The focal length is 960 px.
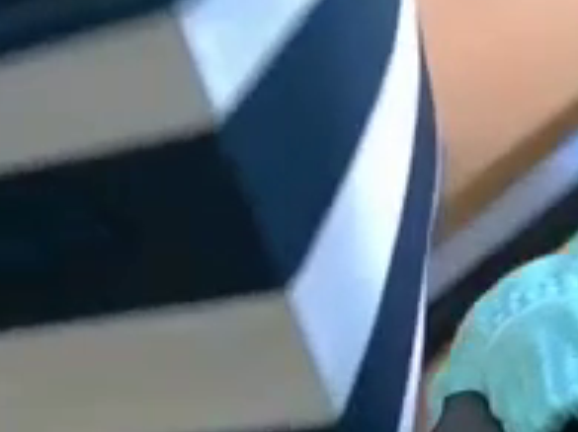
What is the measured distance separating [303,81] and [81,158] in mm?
72

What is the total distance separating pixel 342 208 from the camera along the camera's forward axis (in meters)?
0.329

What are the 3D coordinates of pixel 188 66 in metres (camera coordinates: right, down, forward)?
(-0.024, -0.037, 0.245)

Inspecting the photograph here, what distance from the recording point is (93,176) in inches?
10.66

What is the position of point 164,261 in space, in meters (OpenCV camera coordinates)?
(-0.036, 0.014, 0.290)

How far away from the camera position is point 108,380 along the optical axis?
0.334 metres

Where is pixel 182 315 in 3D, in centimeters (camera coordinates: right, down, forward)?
(-3.3, 3.2, 30.5)

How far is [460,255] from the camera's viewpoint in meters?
0.554

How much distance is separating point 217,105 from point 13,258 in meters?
0.086

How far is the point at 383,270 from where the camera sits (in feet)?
1.252

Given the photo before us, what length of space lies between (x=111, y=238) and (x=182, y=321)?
0.125 ft

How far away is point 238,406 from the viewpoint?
1.095 feet

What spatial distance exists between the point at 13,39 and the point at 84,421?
0.523ft

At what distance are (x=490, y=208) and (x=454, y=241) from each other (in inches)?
1.47

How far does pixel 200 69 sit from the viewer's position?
24.6 cm

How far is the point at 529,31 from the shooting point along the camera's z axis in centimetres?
75.4

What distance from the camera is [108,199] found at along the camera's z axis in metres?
0.276

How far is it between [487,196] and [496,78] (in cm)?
14.1
